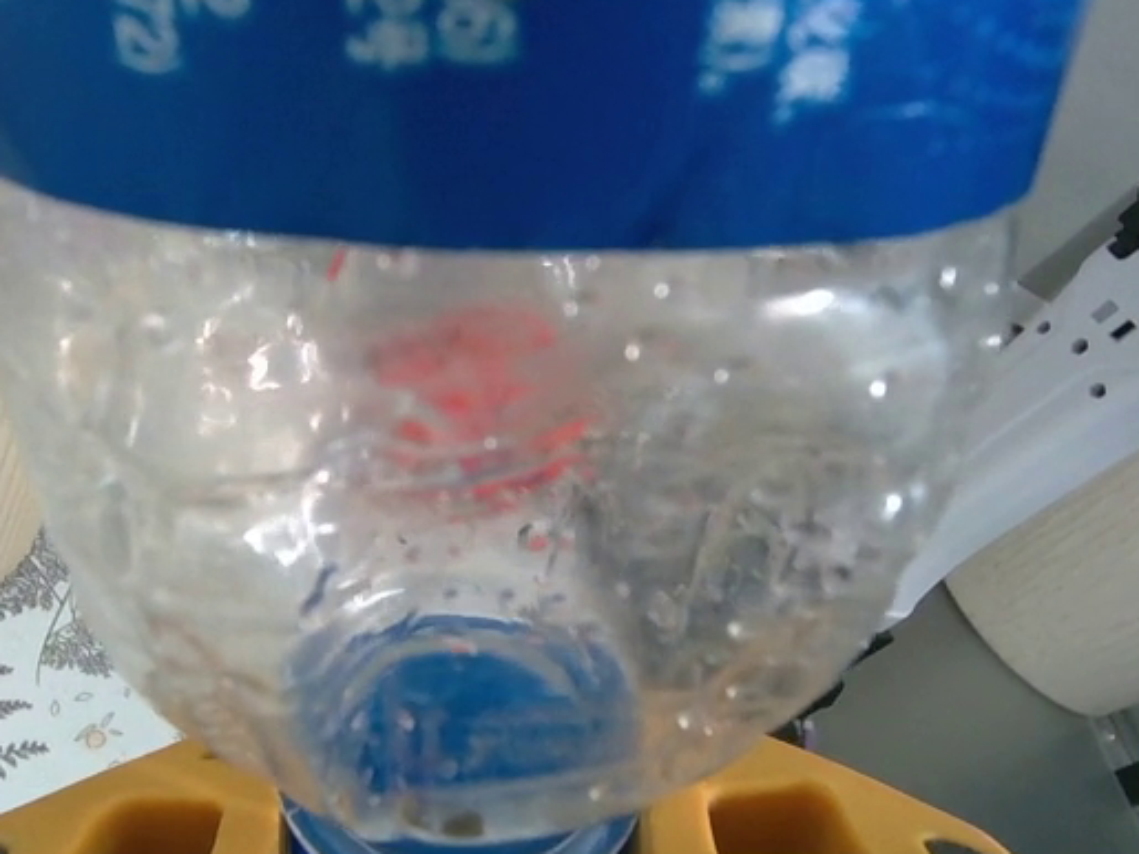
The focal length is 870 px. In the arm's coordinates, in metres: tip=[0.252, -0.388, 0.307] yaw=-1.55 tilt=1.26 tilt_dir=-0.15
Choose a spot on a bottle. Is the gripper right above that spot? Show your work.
Bottle: pixel (492, 273)
Going straight down, the gripper lands at: (459, 747)
Gap right in the image ~ -0.026 m (measured parallel to the ground, though from here the point appears right of the landing spot)
Gap up in the image ~ 0.000 m
Image right, in the arm's axes = (cos(yaw), sin(yaw)) = (cos(-1.55), sin(-1.55)) = (0.021, -1.000)
Image up, in the arm's axes = (-sin(yaw), cos(yaw)) = (1.000, 0.021)
Move = gap right * image right + gap up * image up = -0.026 * (0.021, -1.000) + 0.000 * (1.000, 0.021) = (-0.001, 0.026) m
New position = tip + move = (0.252, -0.388) + (-0.001, 0.026) = (0.251, -0.362) m
Distance to move = sqrt((-0.001)**2 + 0.026**2) = 0.026 m
Lined up (within 0.02 m)? 0.026 >= 0.02, so no
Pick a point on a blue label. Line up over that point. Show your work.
Blue label: pixel (507, 69)
Going straight down, the gripper lands at: (459, 747)
Gap right in the image ~ -0.031 m (measured parallel to the ground, though from here the point appears right of the landing spot)
Gap up in the image ~ 0.001 m
Image right, in the arm's axes = (cos(yaw), sin(yaw)) = (cos(-1.55), sin(-1.55)) = (0.021, -1.000)
Image up, in the arm's axes = (-sin(yaw), cos(yaw)) = (1.000, 0.021)
Move = gap right * image right + gap up * image up = -0.031 * (0.021, -1.000) + 0.001 * (1.000, 0.021) = (0.000, 0.031) m
New position = tip + move = (0.252, -0.388) + (0.000, 0.031) = (0.252, -0.357) m
Distance to move = sqrt(0.000**2 + 0.031**2) = 0.031 m
Lined up to begin with (within 0.02 m)? 0.031 >= 0.02, so no
